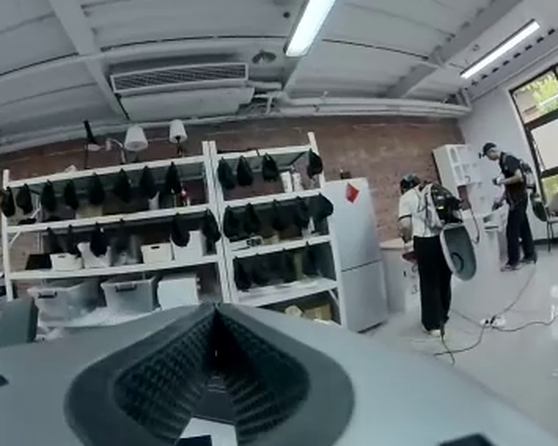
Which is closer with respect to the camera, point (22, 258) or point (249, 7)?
point (249, 7)

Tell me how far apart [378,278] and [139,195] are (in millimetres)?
2517

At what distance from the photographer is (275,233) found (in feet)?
7.756

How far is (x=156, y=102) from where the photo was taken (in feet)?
6.584

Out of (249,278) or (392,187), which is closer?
(249,278)

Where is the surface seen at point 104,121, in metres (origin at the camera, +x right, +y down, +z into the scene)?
(-2.027, -1.188, 2.142)

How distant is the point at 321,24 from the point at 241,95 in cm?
114.2

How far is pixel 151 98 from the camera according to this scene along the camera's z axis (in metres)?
1.910

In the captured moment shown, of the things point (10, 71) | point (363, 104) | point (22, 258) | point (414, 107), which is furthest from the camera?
point (414, 107)

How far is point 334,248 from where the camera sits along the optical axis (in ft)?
7.468

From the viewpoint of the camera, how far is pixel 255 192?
2581 millimetres

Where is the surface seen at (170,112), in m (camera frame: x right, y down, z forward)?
(-1.169, -1.234, 2.260)

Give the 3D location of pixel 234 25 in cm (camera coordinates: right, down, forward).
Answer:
(-30.0, -172.5, 165.0)

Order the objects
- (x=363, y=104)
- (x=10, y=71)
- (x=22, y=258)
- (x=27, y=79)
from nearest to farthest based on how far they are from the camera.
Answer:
(x=10, y=71) < (x=27, y=79) < (x=22, y=258) < (x=363, y=104)

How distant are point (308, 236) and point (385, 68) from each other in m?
2.492

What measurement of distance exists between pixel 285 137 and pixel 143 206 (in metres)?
1.932

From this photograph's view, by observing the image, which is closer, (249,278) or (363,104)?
(249,278)

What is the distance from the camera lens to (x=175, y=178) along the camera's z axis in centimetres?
179.4

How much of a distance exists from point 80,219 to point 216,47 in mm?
2051

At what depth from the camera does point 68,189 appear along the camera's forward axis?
1488 mm

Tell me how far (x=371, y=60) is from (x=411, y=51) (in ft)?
1.753

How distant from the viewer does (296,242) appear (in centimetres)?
216.3

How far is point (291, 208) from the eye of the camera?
85.04 inches
